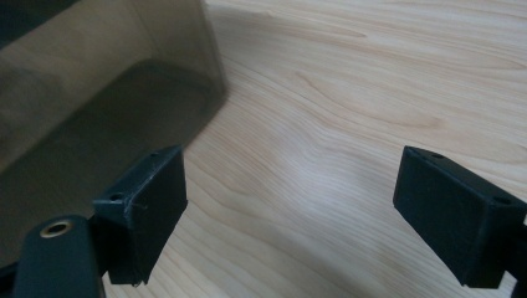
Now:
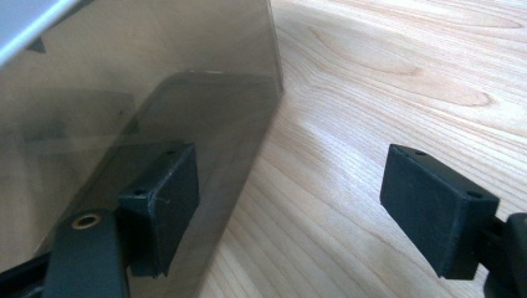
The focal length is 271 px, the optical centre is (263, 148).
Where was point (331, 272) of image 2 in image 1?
out of view
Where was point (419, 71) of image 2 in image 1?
[440, 123]
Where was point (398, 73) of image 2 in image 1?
[418, 127]
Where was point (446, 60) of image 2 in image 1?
[465, 107]
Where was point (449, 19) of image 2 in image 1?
[448, 60]
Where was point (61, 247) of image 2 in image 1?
on the gripper
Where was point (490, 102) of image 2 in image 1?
out of view
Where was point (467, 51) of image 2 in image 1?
[483, 96]
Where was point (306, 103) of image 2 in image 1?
[322, 172]
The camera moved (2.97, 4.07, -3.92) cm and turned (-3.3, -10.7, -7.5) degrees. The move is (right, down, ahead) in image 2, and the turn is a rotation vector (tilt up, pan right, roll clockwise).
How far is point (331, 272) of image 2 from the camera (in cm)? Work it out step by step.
In image 1: out of view, so can't triangulate
Depth by eye: about 12.1 cm
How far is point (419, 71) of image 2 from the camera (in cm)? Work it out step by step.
In image 1: (440, 123)
Lens distortion: small
Without the rotation = (440, 123) rotated by (3.3, 10.7, 7.5) degrees = (528, 133)
Parallax in x = 528 - 419 = 109 px
Pixels from centre = 528 - 263 = 265 px
Depth = (focal length * move right - pixels from centre * move ahead) / parallax = (271 * 2.97 - 265 * (-3.92)) / 109 = (804.87 - (-1038.8)) / 109 = 1843.67 / 109 = 16.9 cm
